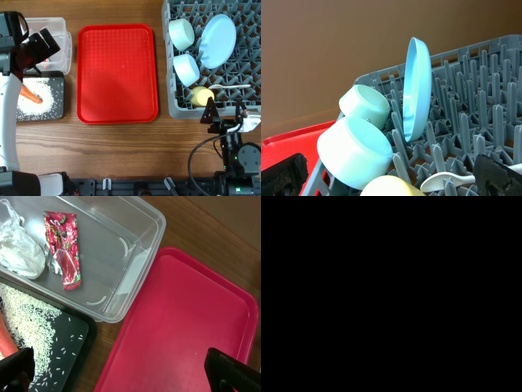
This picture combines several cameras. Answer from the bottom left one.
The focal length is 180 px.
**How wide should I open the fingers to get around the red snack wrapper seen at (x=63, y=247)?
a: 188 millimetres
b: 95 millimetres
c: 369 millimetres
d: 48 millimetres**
d: 48 millimetres

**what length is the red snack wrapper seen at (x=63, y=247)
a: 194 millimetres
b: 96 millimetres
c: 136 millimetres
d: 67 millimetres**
c: 136 millimetres

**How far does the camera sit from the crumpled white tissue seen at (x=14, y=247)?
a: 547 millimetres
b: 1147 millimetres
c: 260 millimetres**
c: 260 millimetres

